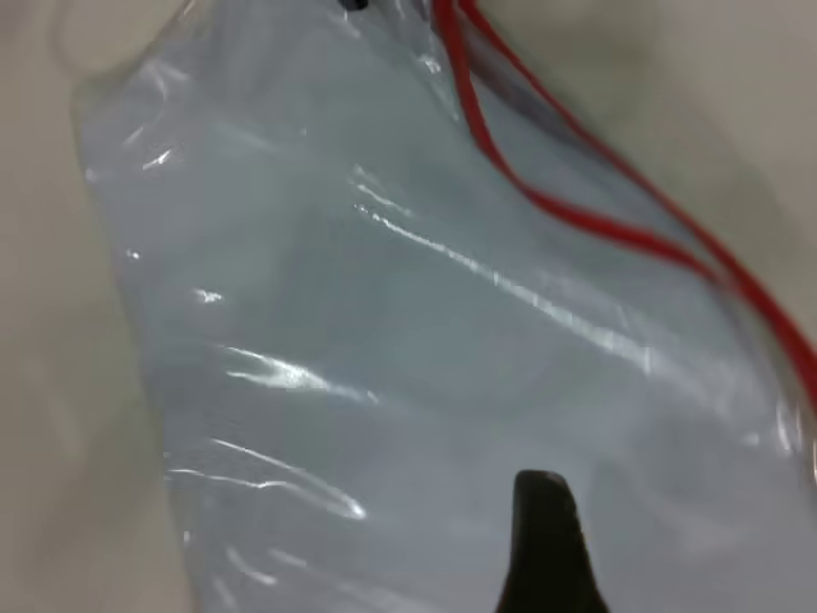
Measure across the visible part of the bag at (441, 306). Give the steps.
Real span: about 25.1 cm
Edges: (127, 306), (779, 306)
Apparent span = 779 - 127 = 652 px
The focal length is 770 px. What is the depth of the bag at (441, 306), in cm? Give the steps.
Distance from the camera = focal length * real span / apparent span = 770 * 25.1 / 652 = 29.6 cm
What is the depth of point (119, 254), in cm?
33.7
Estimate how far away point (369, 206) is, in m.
0.307
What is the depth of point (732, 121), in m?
0.278
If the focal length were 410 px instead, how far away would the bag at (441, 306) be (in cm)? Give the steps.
Distance from the camera = focal length * real span / apparent span = 410 * 25.1 / 652 = 15.8 cm
